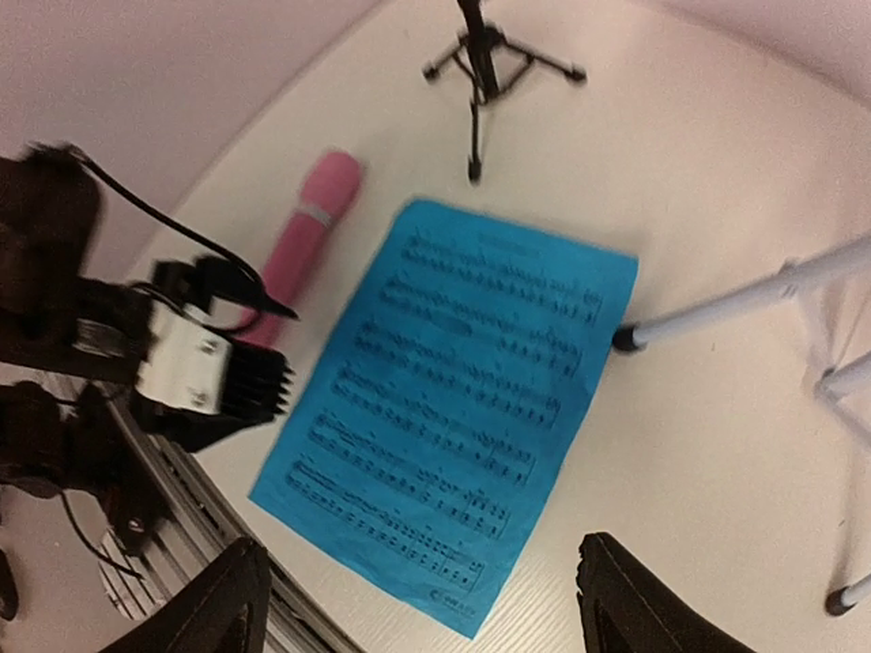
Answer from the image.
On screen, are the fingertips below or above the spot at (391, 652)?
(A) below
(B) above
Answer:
B
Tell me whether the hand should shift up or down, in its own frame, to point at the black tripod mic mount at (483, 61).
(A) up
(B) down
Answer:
A
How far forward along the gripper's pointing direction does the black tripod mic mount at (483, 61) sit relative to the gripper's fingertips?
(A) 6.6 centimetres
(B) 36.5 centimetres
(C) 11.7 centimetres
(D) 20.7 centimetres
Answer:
B
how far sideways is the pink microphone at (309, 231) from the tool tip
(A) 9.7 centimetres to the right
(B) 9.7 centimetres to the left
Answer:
B
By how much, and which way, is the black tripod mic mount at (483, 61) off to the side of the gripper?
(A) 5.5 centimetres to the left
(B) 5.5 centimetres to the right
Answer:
B
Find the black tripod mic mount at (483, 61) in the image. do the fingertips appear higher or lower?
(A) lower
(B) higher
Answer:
A
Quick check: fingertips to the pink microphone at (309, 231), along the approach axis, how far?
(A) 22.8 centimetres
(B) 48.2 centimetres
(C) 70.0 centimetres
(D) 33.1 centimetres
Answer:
D
